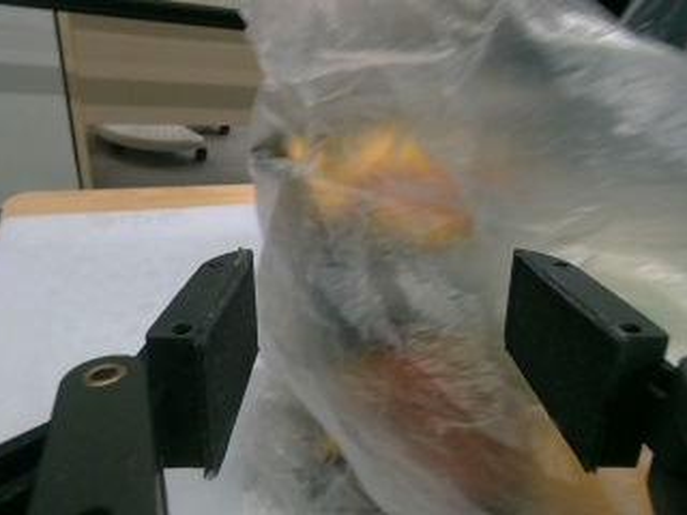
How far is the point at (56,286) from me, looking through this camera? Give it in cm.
Its depth is about 36.4 centimetres.

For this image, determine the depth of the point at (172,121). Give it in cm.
Somewhere near 144.5 centimetres.

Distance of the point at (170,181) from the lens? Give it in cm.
Estimated at 176.8 centimetres.

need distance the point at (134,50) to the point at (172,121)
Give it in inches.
About 9.0 inches apart.

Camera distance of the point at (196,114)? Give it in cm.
146.4 centimetres from the camera.

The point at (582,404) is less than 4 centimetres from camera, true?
no

